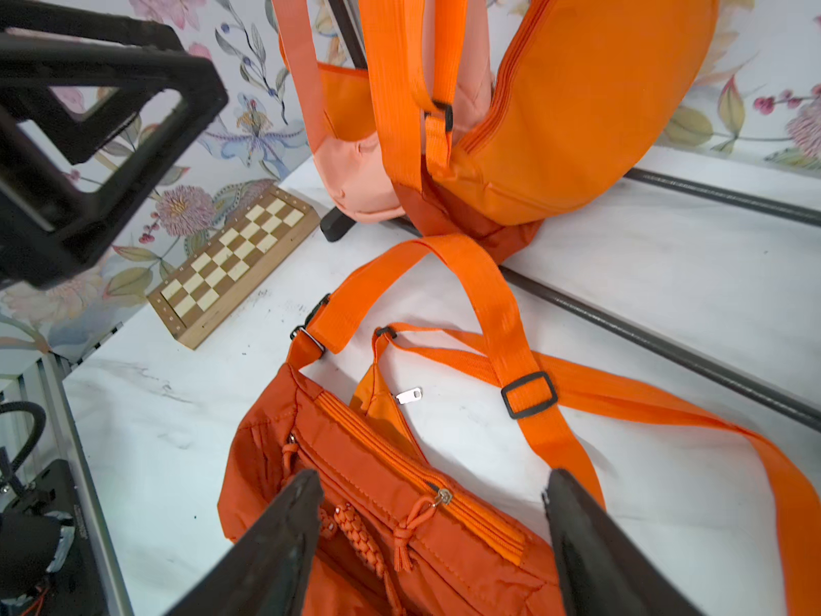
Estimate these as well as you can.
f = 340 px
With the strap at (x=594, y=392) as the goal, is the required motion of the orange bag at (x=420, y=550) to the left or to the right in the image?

Right

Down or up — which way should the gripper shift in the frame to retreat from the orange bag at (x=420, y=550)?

Up

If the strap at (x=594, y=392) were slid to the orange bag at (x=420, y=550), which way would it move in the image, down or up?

Down

